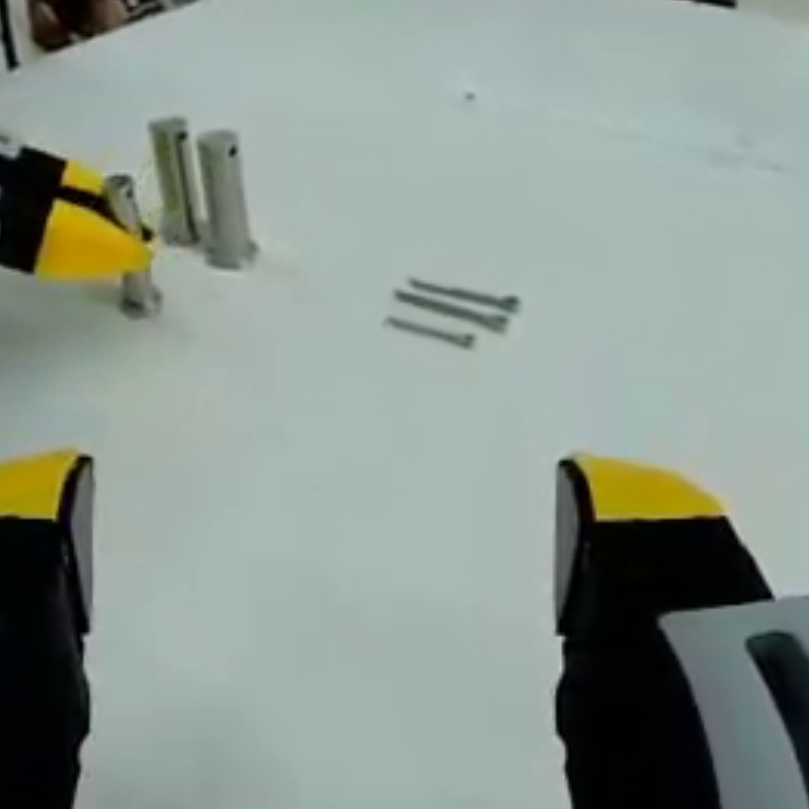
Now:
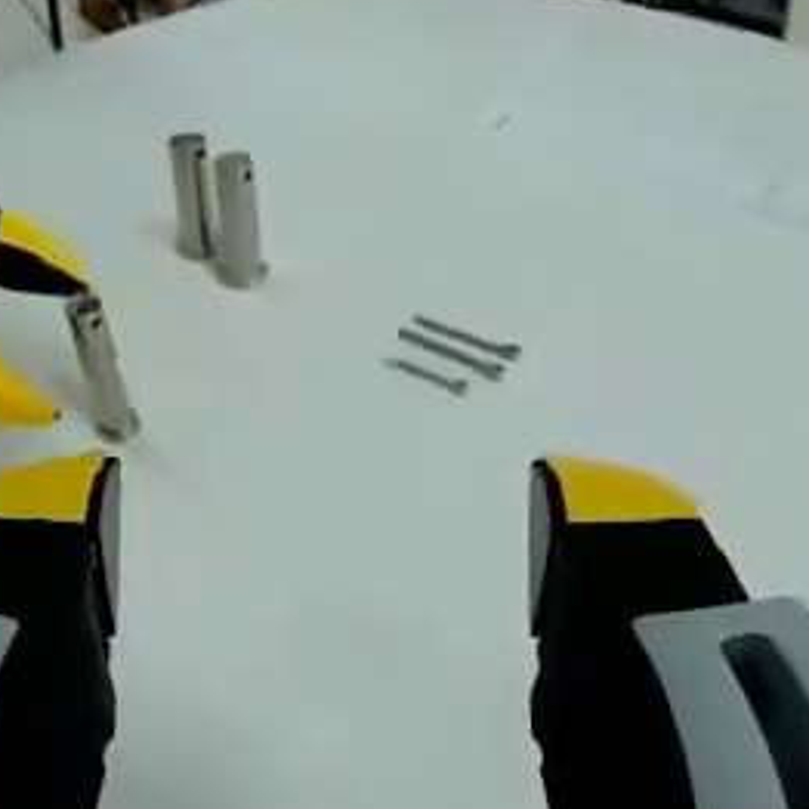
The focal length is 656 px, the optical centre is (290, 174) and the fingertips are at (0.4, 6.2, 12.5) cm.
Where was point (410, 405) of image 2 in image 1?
[411, 363]
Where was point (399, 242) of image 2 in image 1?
[384, 212]
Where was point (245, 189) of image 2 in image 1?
[230, 167]
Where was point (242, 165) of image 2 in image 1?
[226, 142]
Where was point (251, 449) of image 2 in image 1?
[256, 420]
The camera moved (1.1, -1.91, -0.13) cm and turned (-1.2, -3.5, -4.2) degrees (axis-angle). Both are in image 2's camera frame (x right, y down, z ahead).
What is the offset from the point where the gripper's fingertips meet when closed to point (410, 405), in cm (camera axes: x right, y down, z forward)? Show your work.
Same point in image 1: (411, 363)
Lens distortion: too large to triangulate
Depth ≈ 24.8 cm
Right of the camera ≈ 4.8 cm
Down from the camera ≈ 9.2 cm
From the fingertips = (right, down, depth) - fingertips = (4.8, 9.2, 24.8) - (0.4, 6.2, 12.5) = (4.4, 3.0, 12.3) cm
Would the fingertips close on that exact spot? no
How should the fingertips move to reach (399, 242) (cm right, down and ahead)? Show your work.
Same point in image 1: (384, 212)
Lens distortion: small
With the camera's turn undone = (384, 212) rotated by (1.2, 3.5, 4.2) degrees = (423, 207)
Shift in y = 207 - 242 = -35 px
Pixels from centre = 207 - 174 = 33 px
Depth = (focal length × move down - pixels from centre × move ahead) / shift = (656 × (-1.91) - 33 × (-0.13)) / (-35) = (-1252.96 - (-4.29)) / (-35) = -1248.67 / (-35) = 35.7 cm
Right of the camera = (x - centre x) × depth / focal length = (399 - 290) × 35.7 / 656 = 5.9 cm
Down from the camera = (y - centre y) × depth / focal length = (242 - 174) × 35.7 / 656 = 3.7 cm
From the fingertips = (right, down, depth) - fingertips = (5.9, 3.7, 35.7) - (0.4, 6.2, 12.5) = (5.5, -2.5, 23.2) cm
Would the fingertips close on that exact spot? no
